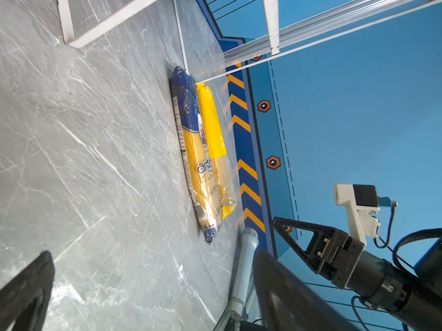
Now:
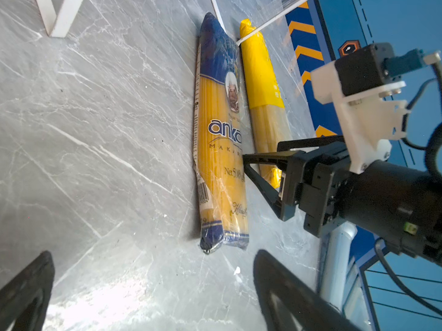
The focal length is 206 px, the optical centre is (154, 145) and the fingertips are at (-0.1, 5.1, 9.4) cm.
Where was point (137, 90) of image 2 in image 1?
[125, 105]
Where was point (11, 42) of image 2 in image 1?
[35, 42]
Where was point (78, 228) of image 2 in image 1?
[72, 217]
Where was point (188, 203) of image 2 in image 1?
[153, 207]
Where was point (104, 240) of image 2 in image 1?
[90, 230]
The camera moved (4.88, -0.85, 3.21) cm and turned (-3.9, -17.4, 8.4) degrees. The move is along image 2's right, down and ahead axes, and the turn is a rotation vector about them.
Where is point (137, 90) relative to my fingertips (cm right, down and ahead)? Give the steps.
Same point in image 1: (125, 105)
Lens distortion: small
With the camera's turn undone = (125, 105) rotated by (3.9, 17.4, -8.4) degrees = (181, 90)
Shift in x = 181 - 137 = 44 px
Pixels from centre = 181 - 154 = 27 px
Depth = (focal length * move right - pixels from centre * move ahead) / shift = (206 * 4.88 - 27 * 3.21) / 44 = (1005.28 - 86.67) / 44 = 918.61 / 44 = 20.9 cm
Right of the camera ≈ -1.7 cm
Down from the camera ≈ -5.3 cm
From the fingertips = (right, down, depth) - fingertips = (-1.7, -5.3, 20.9) - (-0.1, 5.1, 9.4) = (-1.6, -10.4, 11.5) cm
Between the fingers? no
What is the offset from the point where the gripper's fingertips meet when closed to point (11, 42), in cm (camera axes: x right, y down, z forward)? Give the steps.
Same point in image 1: (35, 42)
Lens distortion: small
With the camera's turn undone = (35, 42) rotated by (3.9, 17.4, -8.4) degrees = (93, 51)
Shift in x = 93 - 11 = 82 px
Pixels from centre = 93 - 154 = -61 px
Depth = (focal length * move right - pixels from centre * move ahead) / shift = (206 * 4.88 - (-61) * 3.21) / 82 = (1005.28 - (-195.81)) / 82 = 1201.09 / 82 = 14.6 cm
Right of the camera ≈ -10.2 cm
Down from the camera ≈ -6.8 cm
From the fingertips = (right, down, depth) - fingertips = (-10.2, -6.8, 14.6) - (-0.1, 5.1, 9.4) = (-10.1, -11.9, 5.2) cm
Between the fingers? no
